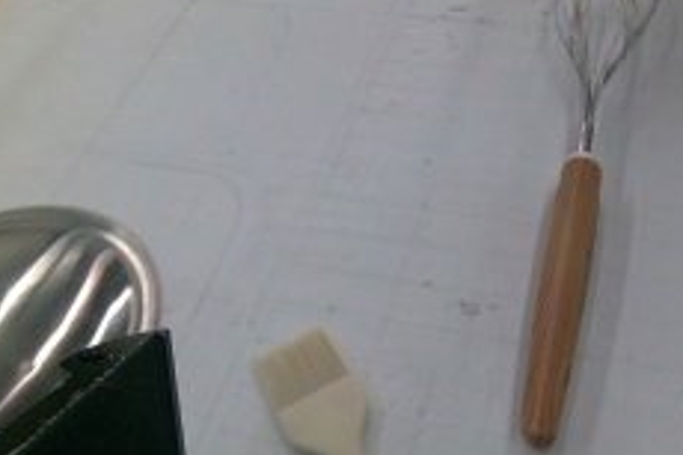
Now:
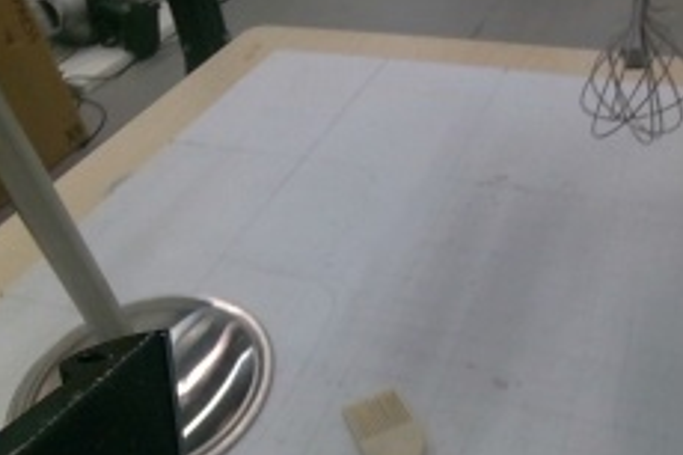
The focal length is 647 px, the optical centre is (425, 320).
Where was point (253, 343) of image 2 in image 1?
[133, 276]
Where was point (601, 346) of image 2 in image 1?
[605, 244]
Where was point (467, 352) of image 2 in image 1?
[422, 265]
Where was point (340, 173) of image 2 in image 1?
[243, 17]
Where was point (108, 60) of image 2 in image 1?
out of view
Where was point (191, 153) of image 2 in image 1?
[43, 2]
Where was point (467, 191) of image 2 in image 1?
[415, 30]
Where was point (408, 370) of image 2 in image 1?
[342, 297]
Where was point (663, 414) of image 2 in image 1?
out of view
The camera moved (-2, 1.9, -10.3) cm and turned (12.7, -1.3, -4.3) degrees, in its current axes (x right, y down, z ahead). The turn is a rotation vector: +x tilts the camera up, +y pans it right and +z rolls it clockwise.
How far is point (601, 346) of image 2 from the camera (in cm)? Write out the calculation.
Same point in image 1: (605, 244)
Lens distortion: small
Corrected for the turn = (605, 244) rotated by (-12.7, 1.3, 4.3) degrees = (621, 402)
Parallax in y = 402 − 346 = 56 px
Pixels from centre = 402 − 320 = 82 px
Depth = (focal length × move down − pixels from centre × move ahead) / parallax = (647 × 1.9 − 82 × (-10.3)) / 56 = (1229.3 − (-844.6)) / 56 = 2073.9 / 56 = 37.0 cm
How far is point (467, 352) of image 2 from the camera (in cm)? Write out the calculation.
Same point in image 1: (422, 265)
Lens distortion: small
Corrected for the turn = (422, 265) rotated by (-12.7, 1.3, 4.3) degrees = (435, 409)
Parallax in y = 409 − 352 = 57 px
Pixels from centre = 409 − 320 = 89 px
Depth = (focal length × move down − pixels from centre × move ahead) / parallax = (647 × 1.9 − 89 × (-10.3)) / 57 = (1229.3 − (-916.7)) / 57 = 2146 / 57 = 37.6 cm
